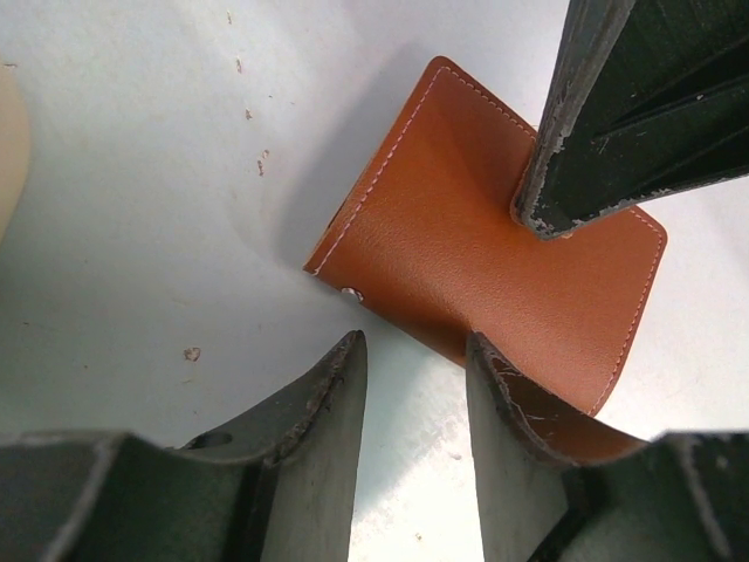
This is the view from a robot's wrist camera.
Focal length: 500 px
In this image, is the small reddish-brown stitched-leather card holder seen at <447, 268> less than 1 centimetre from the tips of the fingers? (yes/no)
No
